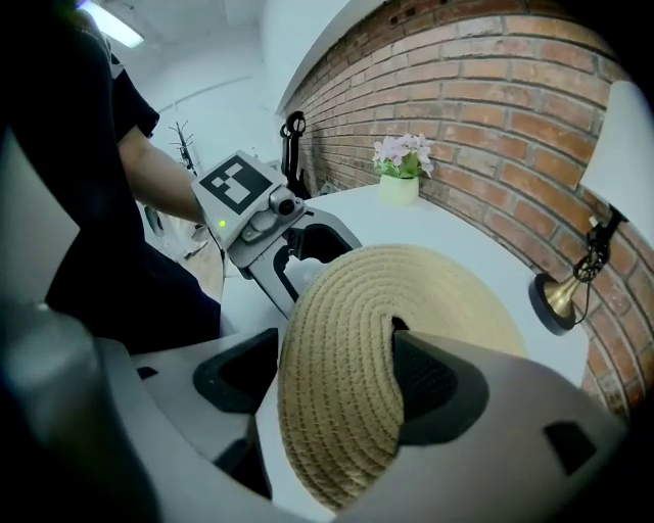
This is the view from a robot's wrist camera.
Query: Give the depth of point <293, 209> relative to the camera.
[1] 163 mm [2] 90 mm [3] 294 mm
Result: [1] 163 mm
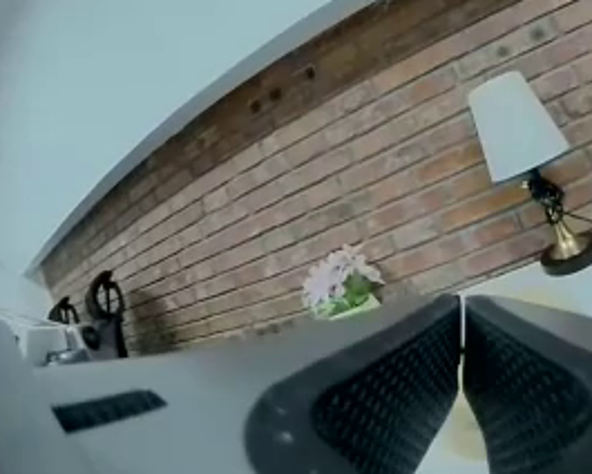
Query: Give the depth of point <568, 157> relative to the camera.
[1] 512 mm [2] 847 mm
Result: [1] 512 mm
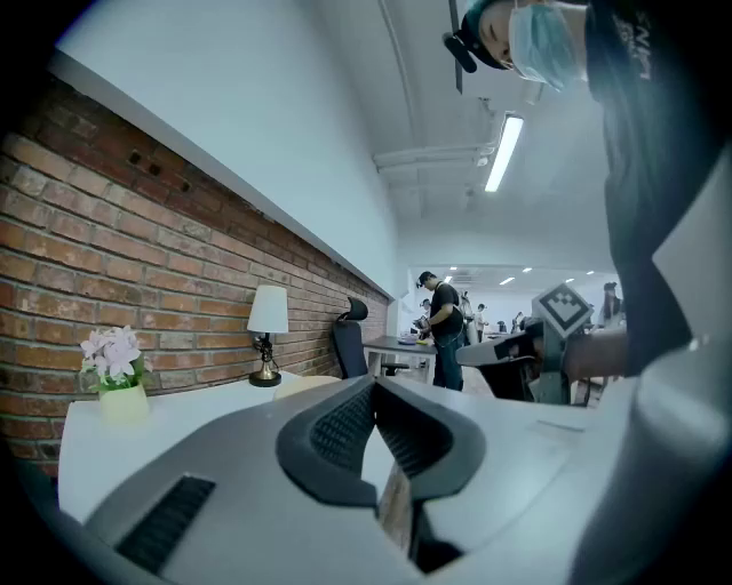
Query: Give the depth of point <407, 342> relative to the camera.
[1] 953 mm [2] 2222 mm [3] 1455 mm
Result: [2] 2222 mm
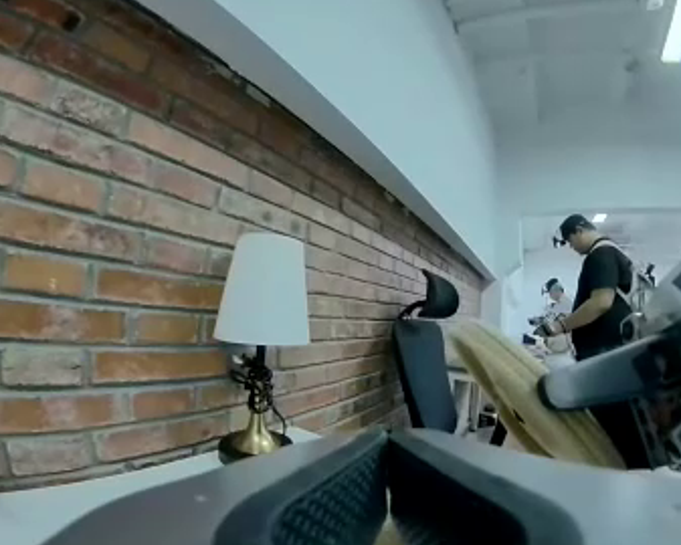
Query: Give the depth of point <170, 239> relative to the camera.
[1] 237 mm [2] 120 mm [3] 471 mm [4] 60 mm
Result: [3] 471 mm
